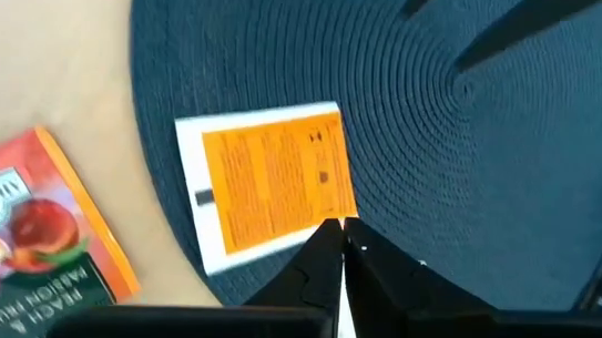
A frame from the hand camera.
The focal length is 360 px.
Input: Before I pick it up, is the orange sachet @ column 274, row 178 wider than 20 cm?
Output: nope
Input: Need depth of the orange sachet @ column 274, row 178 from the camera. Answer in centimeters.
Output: 18.1 cm.
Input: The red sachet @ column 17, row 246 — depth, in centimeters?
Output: I'd estimate 13.7 cm.
